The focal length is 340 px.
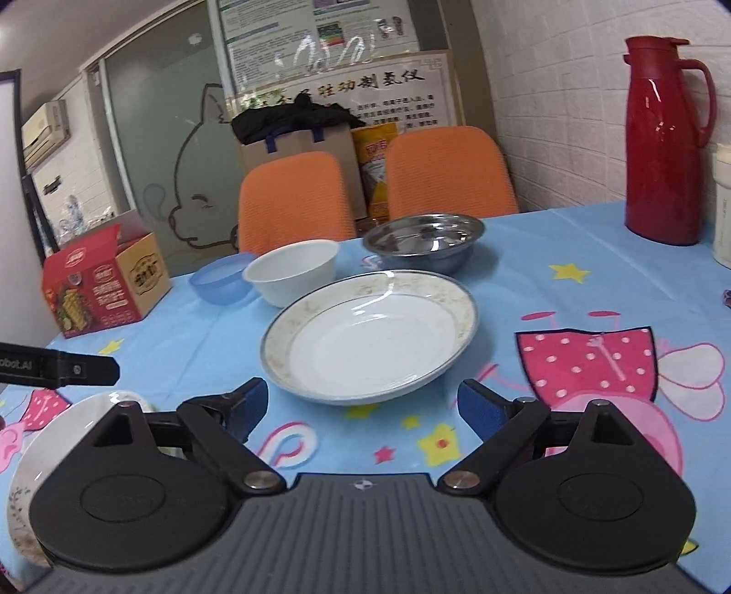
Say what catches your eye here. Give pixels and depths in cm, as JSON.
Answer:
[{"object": "large plate", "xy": [370, 334], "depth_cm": 30.1}]

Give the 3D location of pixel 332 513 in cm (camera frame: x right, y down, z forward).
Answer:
(-0.5, 3.5, 4.7)

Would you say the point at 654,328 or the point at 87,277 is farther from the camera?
the point at 87,277

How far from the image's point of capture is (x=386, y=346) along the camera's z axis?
0.282m

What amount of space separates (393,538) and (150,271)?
1.905ft

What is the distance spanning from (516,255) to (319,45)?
1277 millimetres

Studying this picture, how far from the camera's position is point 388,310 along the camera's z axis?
12.67 inches

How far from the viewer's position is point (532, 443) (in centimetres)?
7.4

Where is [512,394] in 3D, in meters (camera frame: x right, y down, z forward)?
(0.097, 0.064, 0.205)

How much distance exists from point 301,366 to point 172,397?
0.431ft

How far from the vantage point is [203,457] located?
0.066 m

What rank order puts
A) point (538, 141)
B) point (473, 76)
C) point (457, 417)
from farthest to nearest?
point (473, 76)
point (538, 141)
point (457, 417)

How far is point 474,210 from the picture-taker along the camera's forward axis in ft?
3.026

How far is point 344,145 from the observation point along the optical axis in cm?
115.0

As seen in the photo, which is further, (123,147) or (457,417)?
(123,147)

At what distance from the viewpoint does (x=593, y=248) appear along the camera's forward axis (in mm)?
360

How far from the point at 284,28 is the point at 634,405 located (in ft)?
5.188

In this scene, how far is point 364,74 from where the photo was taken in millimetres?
1168
